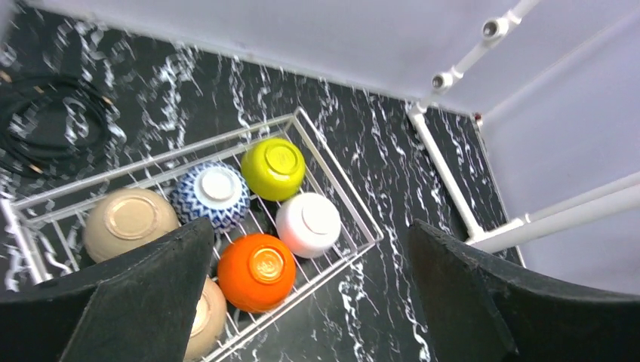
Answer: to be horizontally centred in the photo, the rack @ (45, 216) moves right.
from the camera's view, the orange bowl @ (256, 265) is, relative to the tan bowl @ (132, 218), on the right.
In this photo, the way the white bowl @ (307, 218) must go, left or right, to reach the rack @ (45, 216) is left.
